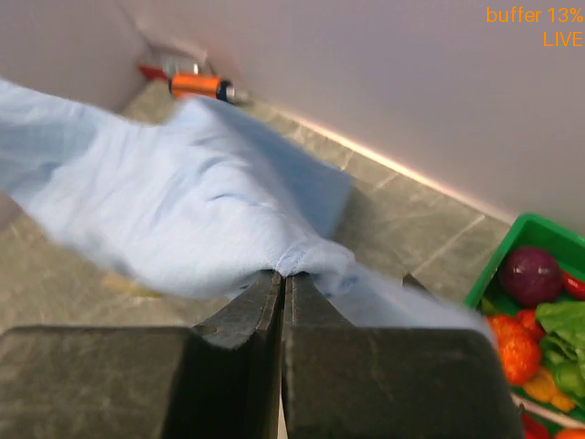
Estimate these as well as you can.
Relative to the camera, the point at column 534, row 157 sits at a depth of 401mm.
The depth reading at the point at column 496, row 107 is 378mm.
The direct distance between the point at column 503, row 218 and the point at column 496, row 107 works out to 215mm.
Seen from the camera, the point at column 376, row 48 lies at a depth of 423mm.
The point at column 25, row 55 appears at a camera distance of 677mm.
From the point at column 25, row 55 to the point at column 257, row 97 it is 444mm.
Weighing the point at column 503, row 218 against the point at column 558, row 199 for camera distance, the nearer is the point at column 558, row 199.
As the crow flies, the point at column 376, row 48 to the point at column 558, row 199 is 285mm.
